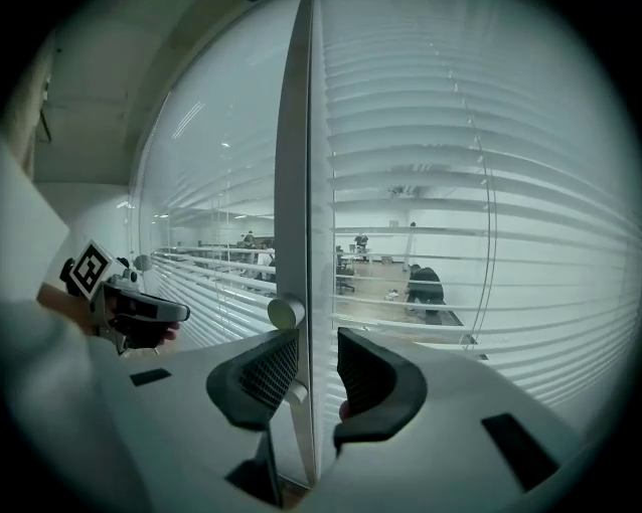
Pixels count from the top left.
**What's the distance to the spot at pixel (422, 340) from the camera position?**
5.0 inches

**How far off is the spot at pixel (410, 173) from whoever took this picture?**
4.7 inches

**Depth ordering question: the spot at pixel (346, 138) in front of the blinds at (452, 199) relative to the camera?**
no

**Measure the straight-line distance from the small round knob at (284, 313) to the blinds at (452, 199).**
7.7 inches

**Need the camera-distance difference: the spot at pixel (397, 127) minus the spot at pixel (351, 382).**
1.2 inches

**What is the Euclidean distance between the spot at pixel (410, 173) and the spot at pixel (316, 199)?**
3.7 inches

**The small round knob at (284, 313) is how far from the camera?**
5.8 inches

